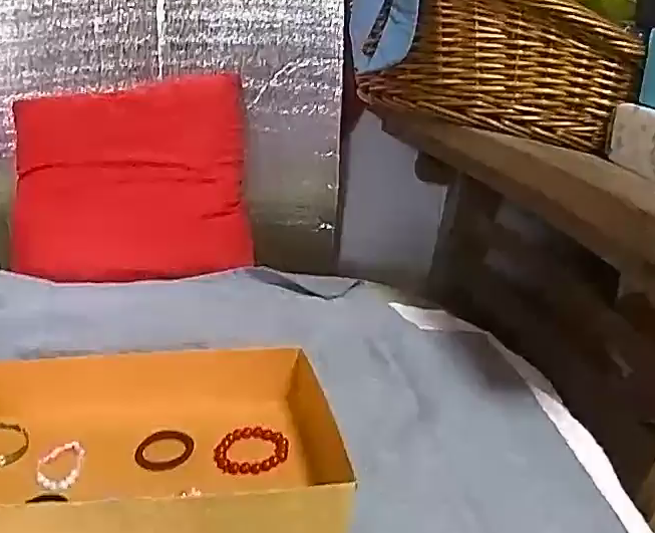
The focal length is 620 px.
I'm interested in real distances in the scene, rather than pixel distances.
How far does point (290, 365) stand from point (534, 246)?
0.651 metres

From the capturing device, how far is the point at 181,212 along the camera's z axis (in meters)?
0.980

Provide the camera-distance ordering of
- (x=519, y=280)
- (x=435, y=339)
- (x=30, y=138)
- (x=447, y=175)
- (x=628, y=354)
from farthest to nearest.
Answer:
1. (x=447, y=175)
2. (x=519, y=280)
3. (x=30, y=138)
4. (x=628, y=354)
5. (x=435, y=339)

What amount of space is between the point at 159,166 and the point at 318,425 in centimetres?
64.1

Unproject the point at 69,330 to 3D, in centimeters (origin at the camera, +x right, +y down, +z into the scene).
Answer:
(-31.5, 7.3, 70.7)

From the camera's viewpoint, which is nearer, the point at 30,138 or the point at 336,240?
the point at 30,138

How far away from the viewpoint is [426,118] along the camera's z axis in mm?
877

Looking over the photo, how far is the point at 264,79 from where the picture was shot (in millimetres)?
1109

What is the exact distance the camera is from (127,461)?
0.484 metres

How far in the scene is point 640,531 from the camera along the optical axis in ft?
1.608

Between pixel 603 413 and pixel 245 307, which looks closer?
pixel 245 307

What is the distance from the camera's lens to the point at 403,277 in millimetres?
1335

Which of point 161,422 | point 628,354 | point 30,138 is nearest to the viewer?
point 161,422

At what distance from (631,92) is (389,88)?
0.340m

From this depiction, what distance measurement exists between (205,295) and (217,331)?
110mm

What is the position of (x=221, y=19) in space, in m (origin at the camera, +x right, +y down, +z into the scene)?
(-0.170, -0.456, 1.054)

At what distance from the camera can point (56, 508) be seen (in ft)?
1.162

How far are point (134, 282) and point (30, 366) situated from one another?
330 millimetres

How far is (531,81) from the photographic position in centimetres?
75.1

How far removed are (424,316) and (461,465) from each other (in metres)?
0.308

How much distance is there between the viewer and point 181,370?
578mm

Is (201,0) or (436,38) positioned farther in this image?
(201,0)

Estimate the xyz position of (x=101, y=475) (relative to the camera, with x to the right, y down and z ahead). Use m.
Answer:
(-0.184, 0.170, 0.460)
